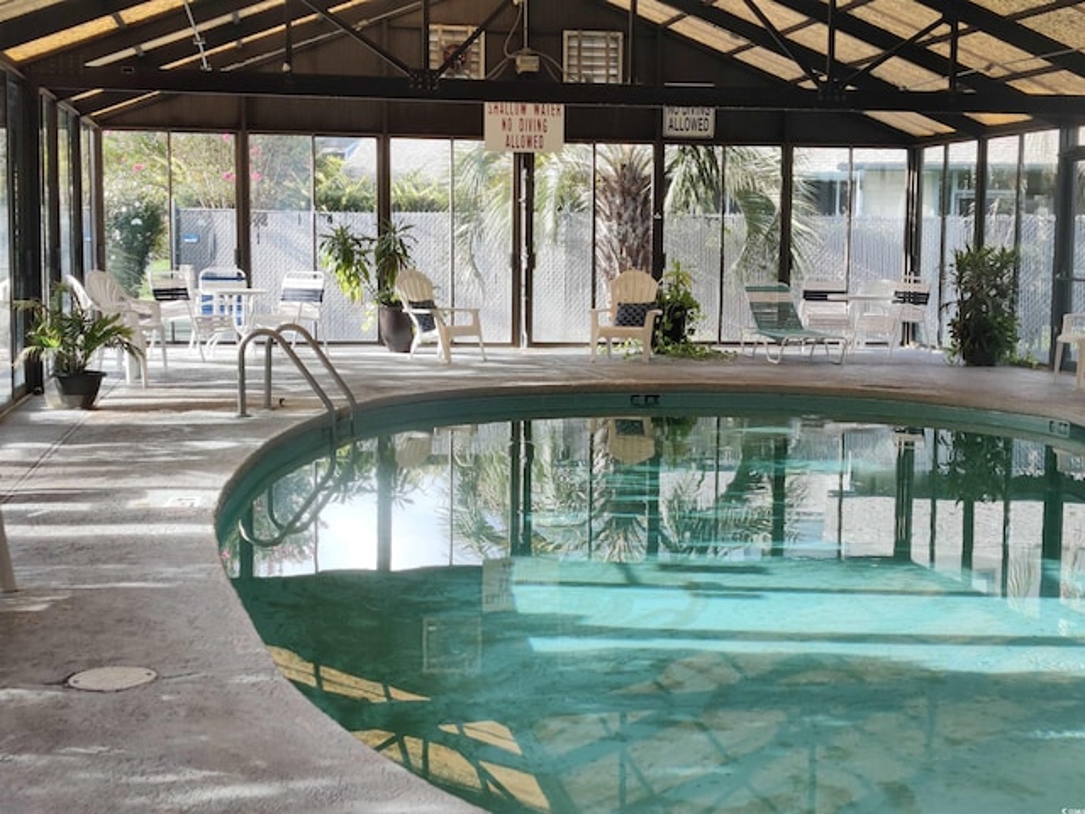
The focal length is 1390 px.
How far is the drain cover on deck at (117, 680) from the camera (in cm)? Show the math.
Endpoints: (67, 679), (156, 679)
Real span ≈ 24.1 cm
Span in the image = 156 - 67 = 89 px
Distance from the camera = focal length * real span / span in the image = 1390 * 24.1 / 89 = 376.4 cm
